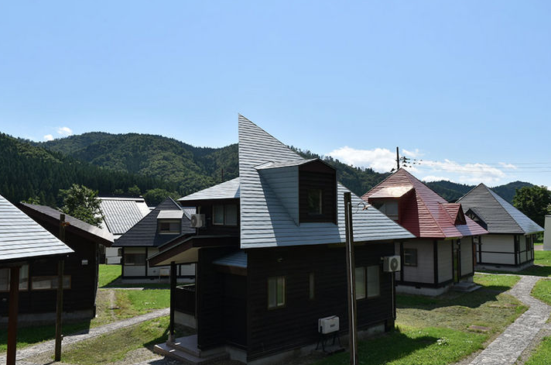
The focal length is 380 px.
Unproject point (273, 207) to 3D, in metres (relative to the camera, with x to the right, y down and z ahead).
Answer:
(-0.07, 0.96, 14.75)

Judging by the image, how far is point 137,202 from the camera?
57419mm

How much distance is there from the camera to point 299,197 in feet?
48.7

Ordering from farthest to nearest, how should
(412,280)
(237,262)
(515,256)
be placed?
(515,256) > (412,280) > (237,262)

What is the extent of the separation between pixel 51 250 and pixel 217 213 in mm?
7433

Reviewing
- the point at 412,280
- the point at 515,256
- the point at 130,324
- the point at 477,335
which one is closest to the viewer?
the point at 477,335

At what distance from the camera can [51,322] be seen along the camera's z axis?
19.2 metres

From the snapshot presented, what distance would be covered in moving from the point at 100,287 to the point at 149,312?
395 inches

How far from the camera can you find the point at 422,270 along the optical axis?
82.5ft

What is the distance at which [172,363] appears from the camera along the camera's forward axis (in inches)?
536

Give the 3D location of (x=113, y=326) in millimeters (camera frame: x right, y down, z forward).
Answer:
(-7852, 6977, 18669)

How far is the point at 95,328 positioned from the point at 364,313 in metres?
12.7

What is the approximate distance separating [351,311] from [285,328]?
151 inches

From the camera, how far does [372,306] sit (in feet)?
55.1

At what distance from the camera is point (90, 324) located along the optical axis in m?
19.2

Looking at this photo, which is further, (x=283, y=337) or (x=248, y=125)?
(x=248, y=125)

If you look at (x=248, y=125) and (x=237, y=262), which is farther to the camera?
(x=248, y=125)

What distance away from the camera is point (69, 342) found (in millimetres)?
16394

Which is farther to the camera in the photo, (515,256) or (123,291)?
(515,256)

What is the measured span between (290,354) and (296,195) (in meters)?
5.74

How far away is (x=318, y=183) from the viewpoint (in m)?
15.6

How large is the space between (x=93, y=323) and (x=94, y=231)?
5040mm

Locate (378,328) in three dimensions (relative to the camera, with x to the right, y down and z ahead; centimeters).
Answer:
(457, 651, 1705)
